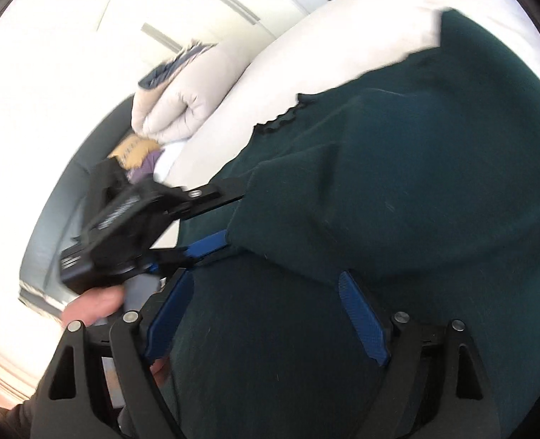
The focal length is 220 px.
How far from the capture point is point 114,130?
4.189 feet

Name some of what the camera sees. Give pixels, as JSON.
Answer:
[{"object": "sweater", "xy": [433, 162]}, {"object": "grey headboard", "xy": [59, 204]}, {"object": "rolled beige duvet", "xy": [187, 90]}]

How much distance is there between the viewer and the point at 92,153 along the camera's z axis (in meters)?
1.177

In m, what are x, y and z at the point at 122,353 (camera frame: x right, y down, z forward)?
(-0.052, 0.048, 0.055)

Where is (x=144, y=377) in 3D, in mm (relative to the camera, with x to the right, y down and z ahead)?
(-40, 50, 48)

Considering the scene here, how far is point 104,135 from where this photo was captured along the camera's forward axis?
1.231m

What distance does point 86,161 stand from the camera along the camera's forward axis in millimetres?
1153

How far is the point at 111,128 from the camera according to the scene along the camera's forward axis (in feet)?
4.162

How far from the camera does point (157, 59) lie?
1.760 metres

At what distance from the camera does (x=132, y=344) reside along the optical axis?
0.199 feet

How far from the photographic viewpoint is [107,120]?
125.0cm
